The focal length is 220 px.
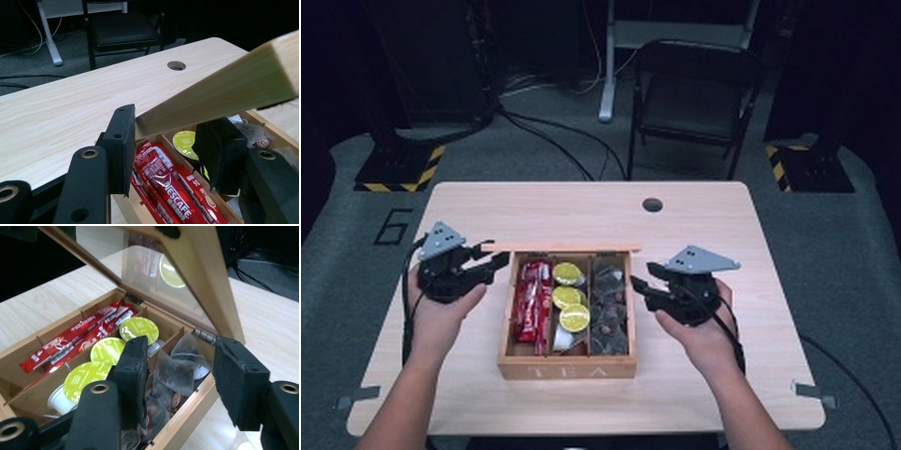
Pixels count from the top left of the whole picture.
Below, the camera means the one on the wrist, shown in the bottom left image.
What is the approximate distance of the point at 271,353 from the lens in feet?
1.141

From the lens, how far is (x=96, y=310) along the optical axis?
1.129 ft

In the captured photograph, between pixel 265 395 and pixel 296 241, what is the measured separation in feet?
6.225

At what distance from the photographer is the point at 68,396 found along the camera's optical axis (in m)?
0.223

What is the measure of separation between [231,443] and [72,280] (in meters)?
0.486

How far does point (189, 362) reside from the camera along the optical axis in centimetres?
25.7

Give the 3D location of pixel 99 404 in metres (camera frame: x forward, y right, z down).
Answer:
(0.061, -0.014, 0.019)

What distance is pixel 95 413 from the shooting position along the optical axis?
0.058 meters

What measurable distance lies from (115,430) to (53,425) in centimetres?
2.2

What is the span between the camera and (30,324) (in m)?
0.427

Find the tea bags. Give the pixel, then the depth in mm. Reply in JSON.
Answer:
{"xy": [176, 372], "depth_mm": 247}

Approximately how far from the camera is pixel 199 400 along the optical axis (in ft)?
0.707

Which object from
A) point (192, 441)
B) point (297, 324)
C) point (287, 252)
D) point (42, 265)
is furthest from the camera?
point (287, 252)

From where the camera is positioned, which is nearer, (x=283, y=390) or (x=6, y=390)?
(x=283, y=390)

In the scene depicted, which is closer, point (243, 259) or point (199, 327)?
point (199, 327)

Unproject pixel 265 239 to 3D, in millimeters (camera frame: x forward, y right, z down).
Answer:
(1800, 1017, -861)

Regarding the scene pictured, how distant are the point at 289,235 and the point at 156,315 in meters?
1.769

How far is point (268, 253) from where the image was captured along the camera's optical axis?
200.3cm
